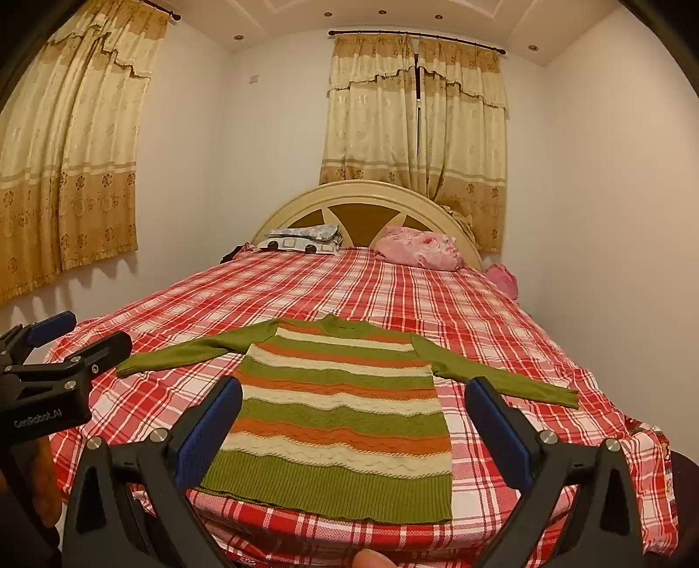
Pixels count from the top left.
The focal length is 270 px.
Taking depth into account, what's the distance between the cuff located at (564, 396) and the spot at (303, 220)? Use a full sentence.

From the cuff located at (564, 396) to the spot at (303, 220) it is 2.05 metres.

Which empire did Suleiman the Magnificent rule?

The Ottoman Empire

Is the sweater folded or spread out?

The sweater is spread out flat.

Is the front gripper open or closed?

Open

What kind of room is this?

A bedroom

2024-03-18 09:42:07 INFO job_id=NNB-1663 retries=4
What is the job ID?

The job ID is NNB-1663.

